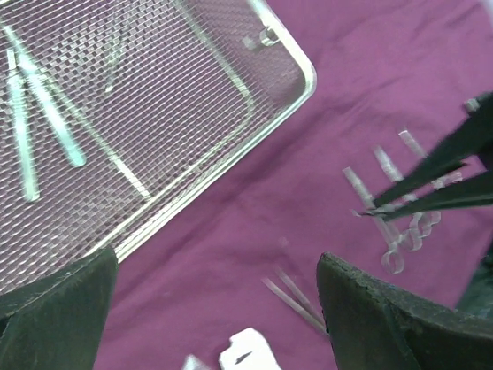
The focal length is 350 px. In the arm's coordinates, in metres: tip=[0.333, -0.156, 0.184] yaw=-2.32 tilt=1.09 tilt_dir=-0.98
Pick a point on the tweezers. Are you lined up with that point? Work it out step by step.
Tweezers: pixel (300, 304)
Where the gripper would land, going straight down: (139, 266)
Error right in the picture ≈ 0.166 m
Error up in the picture ≈ -0.036 m
Picture right, in the arm's axes = (cos(yaw), sin(yaw)) = (cos(-2.32), sin(-2.32)) = (-0.681, -0.732)
Picture up, in the arm's axes = (-sin(yaw), cos(yaw)) = (0.732, -0.681)
Move = error right × picture right + error up × picture up = 0.166 × (-0.681, -0.732) + (-0.036) × (0.732, -0.681) = (-0.139, -0.097) m
Goal = tip + move = (0.333, -0.156) + (-0.139, -0.097) = (0.194, -0.253) m
Distance to move = √((-0.139)² + (-0.097)²) = 0.169 m
Lined up (within 0.02 m)? 0.169 ≥ 0.02, so no
